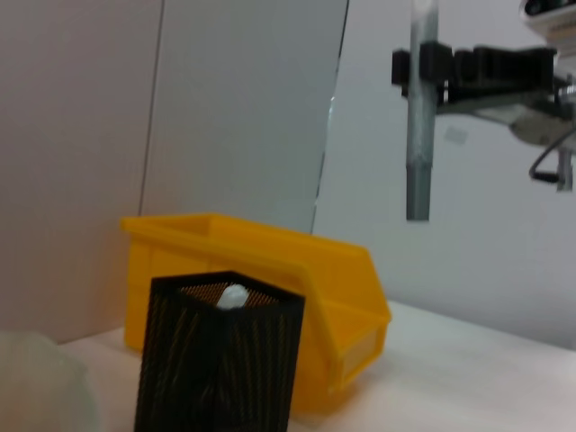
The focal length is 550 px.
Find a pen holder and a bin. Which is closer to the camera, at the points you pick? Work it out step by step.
Pen holder: at (219, 368), depth ≈ 30.4 cm
Bin: at (346, 312), depth ≈ 52.0 cm
Depths: 30.4 < 52.0
Answer: pen holder
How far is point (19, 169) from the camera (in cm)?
42.6
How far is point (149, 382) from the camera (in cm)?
34.3
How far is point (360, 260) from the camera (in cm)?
51.6
